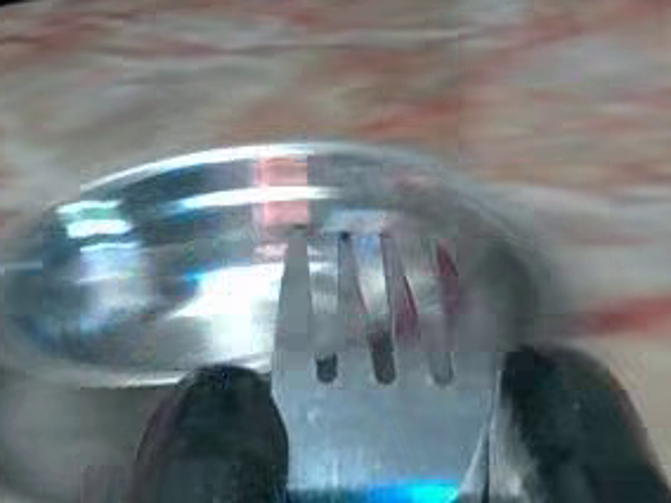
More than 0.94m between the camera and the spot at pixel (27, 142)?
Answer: Nope
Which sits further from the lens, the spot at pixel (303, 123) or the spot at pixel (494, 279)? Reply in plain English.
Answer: The spot at pixel (303, 123), I'd say.
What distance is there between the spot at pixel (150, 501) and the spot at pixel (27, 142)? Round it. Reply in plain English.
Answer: I'd say 0.53m.
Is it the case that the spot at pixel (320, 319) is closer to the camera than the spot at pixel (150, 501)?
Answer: Nope
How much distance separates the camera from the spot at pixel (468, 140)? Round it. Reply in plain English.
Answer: Estimated at 0.49m.
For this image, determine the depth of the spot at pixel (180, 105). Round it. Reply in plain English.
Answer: It's about 0.60m away.
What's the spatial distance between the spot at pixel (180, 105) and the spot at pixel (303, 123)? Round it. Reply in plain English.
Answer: They're about 0.10m apart.
